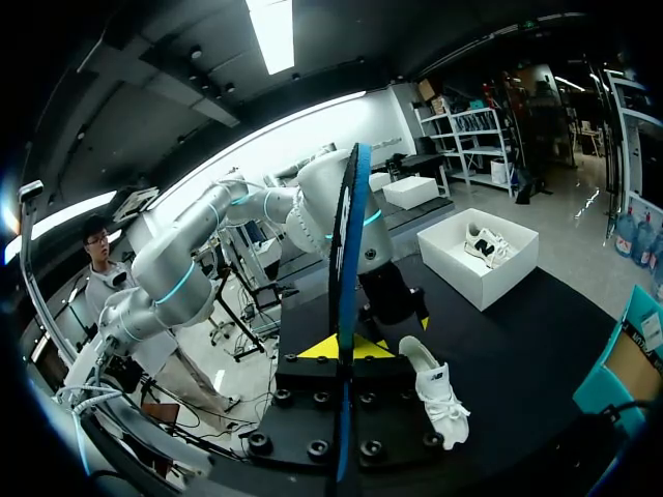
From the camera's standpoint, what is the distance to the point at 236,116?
3371 mm

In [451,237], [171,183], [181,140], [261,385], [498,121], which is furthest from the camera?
[171,183]

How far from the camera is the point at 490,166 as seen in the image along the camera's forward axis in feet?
10.67

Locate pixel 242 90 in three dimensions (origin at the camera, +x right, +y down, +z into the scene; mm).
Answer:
(-1955, -3083, 2860)

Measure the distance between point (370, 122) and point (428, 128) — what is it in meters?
1.35

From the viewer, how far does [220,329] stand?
7.686ft

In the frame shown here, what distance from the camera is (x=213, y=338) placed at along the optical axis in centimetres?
229.4

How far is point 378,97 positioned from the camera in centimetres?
394.3

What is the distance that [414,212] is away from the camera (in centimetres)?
141.3

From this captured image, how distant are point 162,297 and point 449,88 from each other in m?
4.03

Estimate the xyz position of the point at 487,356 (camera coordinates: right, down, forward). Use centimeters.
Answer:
(35.6, 25.9, 42.4)

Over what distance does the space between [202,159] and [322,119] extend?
2811 millimetres

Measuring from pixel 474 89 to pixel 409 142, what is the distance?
2289mm

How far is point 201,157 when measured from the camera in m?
3.69

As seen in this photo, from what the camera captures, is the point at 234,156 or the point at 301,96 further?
the point at 234,156

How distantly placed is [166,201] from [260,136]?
9.371 ft

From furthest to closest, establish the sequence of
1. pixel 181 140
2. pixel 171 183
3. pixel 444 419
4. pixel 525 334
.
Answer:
pixel 171 183
pixel 181 140
pixel 525 334
pixel 444 419

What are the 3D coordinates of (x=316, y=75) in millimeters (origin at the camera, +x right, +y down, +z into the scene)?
(-660, -3866, 3461)

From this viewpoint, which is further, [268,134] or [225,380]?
[268,134]

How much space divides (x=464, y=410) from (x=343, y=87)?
519.0 cm

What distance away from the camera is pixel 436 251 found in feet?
2.33

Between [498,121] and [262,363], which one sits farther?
[498,121]

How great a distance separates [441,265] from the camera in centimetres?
71.5
